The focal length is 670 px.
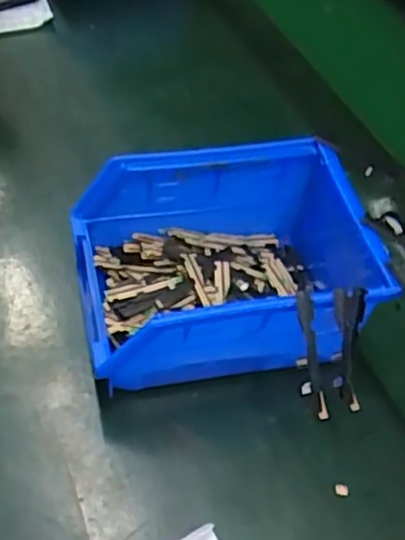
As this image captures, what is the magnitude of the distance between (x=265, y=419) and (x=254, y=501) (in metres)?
0.04

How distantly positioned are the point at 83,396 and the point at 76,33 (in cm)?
33.2

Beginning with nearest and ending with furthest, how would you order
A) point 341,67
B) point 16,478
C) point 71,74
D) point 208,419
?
point 16,478 < point 208,419 < point 71,74 < point 341,67

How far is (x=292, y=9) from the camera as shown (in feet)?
3.61

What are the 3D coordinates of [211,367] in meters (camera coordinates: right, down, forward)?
(0.004, 0.050, 0.334)

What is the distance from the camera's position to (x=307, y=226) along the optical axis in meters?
0.39

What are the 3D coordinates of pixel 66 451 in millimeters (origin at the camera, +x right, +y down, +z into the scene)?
(-65, 87, 310)

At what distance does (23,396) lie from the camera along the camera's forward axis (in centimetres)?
32.9

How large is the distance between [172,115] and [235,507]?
12.27 inches

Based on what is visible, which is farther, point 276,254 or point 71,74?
point 71,74

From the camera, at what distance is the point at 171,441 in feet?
1.05

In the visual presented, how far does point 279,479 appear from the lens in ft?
1.04

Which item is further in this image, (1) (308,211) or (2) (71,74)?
(2) (71,74)

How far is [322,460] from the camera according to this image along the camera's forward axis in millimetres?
323

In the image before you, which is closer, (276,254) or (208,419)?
(208,419)

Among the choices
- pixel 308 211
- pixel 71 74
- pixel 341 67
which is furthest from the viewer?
pixel 341 67

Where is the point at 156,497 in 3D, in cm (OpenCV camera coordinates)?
(-2.2, 10.6, 30.3)

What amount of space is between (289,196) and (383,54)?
41.07 inches

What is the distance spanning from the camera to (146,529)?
0.29 meters

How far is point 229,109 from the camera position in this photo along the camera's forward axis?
53.4 cm

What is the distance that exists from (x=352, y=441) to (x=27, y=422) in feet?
0.52

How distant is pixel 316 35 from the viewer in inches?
46.59
